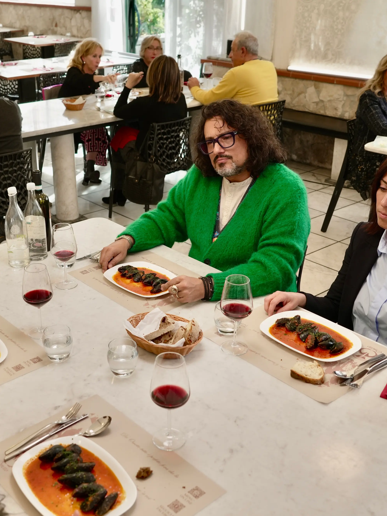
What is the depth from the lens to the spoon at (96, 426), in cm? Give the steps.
Opposite edges: (83, 436), (110, 416)
Physical size across the view ≈ 8.0 cm
Size in pixels = sqrt((110 - 83)^2 + (436 - 416)^2) = 34 px
Focal length ≈ 590 px
Depth = focal length * physical size / size in pixels = 590 * 8.0 / 34 = 138.8 cm
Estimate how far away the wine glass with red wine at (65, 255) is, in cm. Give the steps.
Opposite edges: (63, 222), (64, 289)
Physical size across the view ≈ 24.6 cm
Size in pixels = sqrt((64 - 63)^2 + (289 - 222)^2) = 67 px
Depth = focal length * physical size / size in pixels = 590 * 24.6 / 67 = 216.6 cm
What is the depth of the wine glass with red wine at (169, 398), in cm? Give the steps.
Opposite edges: (170, 352), (170, 450)
Physical size across the view ≈ 22.0 cm
Size in pixels = 450 - 352 = 98 px
Depth = focal length * physical size / size in pixels = 590 * 22.0 / 98 = 132.4 cm
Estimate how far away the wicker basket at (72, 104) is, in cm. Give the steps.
Opposite edges: (62, 103), (85, 100)
Physical size across the view ≈ 19.2 cm
Size in pixels = sqrt((85 - 62)^2 + (103 - 100)^2) = 23 px
Depth = focal length * physical size / size in pixels = 590 * 19.2 / 23 = 492.5 cm
